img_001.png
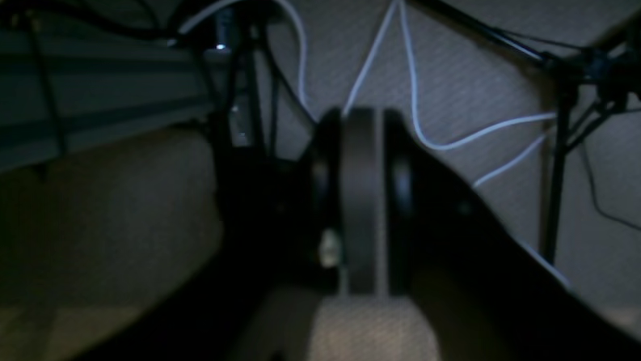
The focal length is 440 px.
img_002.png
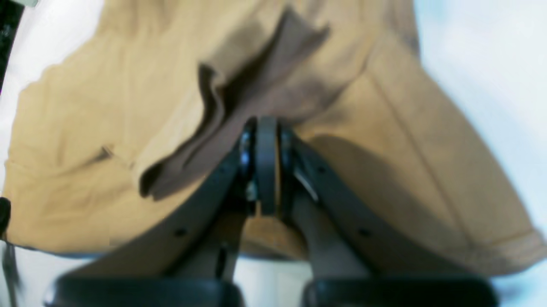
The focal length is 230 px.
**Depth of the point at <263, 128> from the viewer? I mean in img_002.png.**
Approx. 0.098 metres

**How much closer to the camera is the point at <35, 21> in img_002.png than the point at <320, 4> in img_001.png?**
0.194 metres

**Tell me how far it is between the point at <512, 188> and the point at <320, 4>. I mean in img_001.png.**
Approx. 0.405 metres

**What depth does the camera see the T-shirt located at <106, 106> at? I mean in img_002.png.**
Approx. 0.250 metres

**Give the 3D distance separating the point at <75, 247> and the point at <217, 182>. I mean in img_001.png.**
Approx. 0.248 metres

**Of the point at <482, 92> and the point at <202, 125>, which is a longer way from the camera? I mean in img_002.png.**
The point at <202, 125>

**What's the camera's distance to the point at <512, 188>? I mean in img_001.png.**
Approx. 0.673 metres

